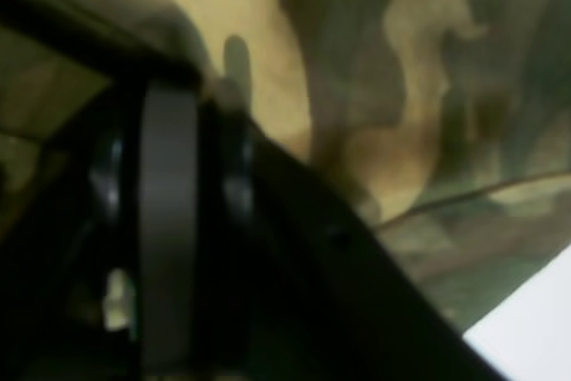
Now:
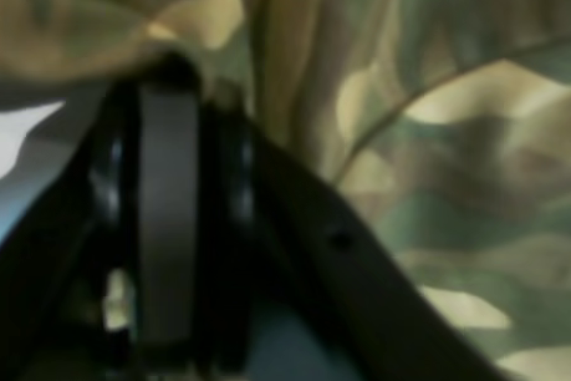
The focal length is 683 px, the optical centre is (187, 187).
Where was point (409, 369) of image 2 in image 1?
on the gripper
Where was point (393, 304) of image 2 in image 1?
on the gripper
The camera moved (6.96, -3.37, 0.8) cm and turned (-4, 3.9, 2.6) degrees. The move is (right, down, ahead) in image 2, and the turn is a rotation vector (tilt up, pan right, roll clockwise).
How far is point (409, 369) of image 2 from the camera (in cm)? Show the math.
Match in image 1: it moves with the camera, so can't triangulate
Estimated depth ≈ 6.2 cm
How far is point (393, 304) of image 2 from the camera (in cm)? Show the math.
Match in image 1: it moves with the camera, so can't triangulate
Estimated depth ≈ 7.1 cm
